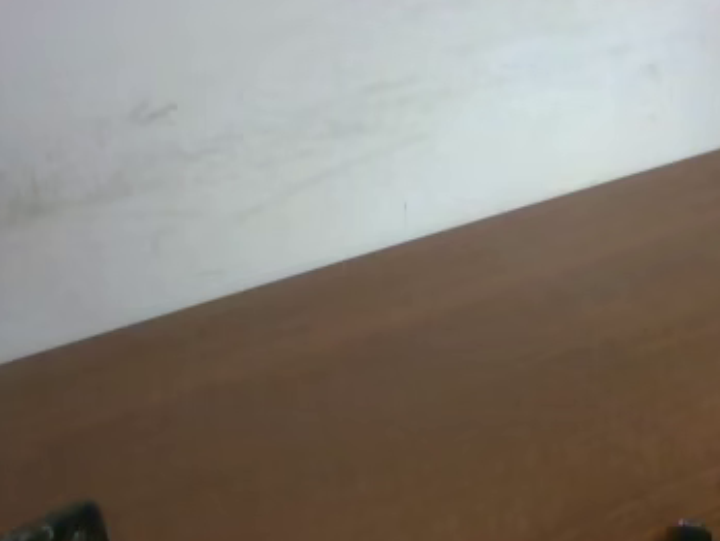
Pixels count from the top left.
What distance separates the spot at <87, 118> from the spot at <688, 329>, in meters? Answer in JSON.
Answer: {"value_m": 0.482}
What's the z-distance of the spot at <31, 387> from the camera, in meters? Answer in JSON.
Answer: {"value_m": 0.574}
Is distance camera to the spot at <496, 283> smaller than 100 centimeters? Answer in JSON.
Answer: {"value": true}
